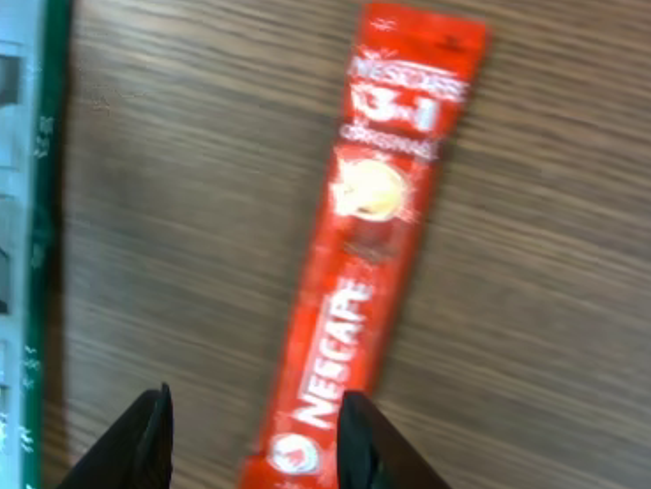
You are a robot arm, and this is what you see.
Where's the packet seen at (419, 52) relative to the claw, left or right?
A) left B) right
B)
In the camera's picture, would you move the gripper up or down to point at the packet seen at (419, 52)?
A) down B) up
B)
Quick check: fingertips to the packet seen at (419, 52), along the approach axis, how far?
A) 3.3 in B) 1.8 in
A)
